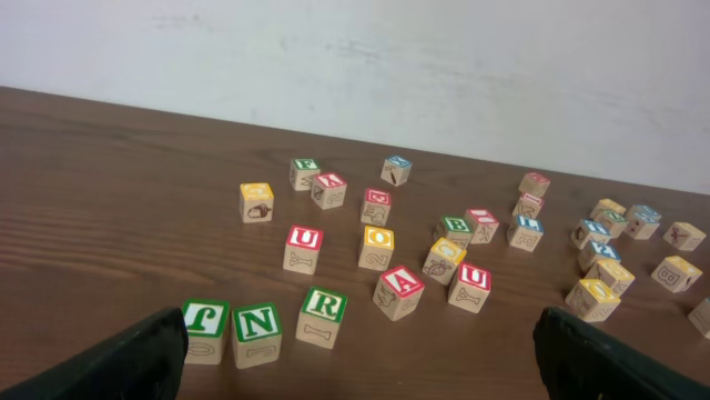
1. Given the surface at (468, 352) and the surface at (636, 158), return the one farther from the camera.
The surface at (636, 158)
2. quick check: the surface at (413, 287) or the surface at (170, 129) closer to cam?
The surface at (413, 287)
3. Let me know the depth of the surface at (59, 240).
About 0.308 meters
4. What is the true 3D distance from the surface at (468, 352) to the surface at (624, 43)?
About 0.580 meters
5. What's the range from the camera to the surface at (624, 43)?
About 0.578 meters
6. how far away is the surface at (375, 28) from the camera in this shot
About 0.529 meters
